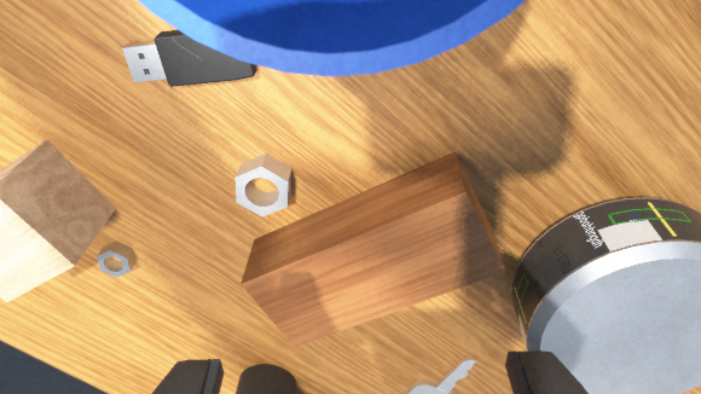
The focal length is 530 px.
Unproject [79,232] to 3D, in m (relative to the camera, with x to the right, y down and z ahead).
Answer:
(-0.098, 0.013, 0.193)

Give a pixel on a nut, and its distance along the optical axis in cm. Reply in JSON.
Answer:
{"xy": [258, 196], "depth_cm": 20.4}

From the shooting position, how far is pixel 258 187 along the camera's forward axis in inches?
8.17

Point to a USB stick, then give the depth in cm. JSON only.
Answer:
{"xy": [183, 62], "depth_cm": 17.4}

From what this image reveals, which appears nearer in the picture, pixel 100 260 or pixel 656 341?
pixel 656 341

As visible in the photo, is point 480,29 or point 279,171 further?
point 279,171

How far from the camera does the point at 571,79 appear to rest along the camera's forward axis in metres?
0.18

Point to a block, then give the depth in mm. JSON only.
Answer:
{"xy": [374, 254], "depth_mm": 188}

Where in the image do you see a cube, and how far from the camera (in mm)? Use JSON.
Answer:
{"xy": [32, 221], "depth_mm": 178}

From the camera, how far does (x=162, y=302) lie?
243 mm

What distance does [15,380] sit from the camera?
582 mm

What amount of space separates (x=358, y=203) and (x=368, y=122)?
3.1 centimetres

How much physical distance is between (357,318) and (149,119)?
0.353 ft

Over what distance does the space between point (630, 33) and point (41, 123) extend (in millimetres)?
206

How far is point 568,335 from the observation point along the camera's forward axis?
196 millimetres

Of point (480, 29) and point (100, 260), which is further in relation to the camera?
point (100, 260)

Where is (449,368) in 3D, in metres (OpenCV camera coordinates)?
(0.048, 0.084, 0.261)

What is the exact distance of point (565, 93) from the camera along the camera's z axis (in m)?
0.18

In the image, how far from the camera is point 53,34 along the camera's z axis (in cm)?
17.7

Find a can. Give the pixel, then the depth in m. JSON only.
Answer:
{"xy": [632, 299], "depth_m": 0.186}

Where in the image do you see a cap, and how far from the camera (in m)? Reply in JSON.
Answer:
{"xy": [265, 393], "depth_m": 0.249}

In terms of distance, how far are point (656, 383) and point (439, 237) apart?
0.11 meters

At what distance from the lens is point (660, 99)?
0.18 metres
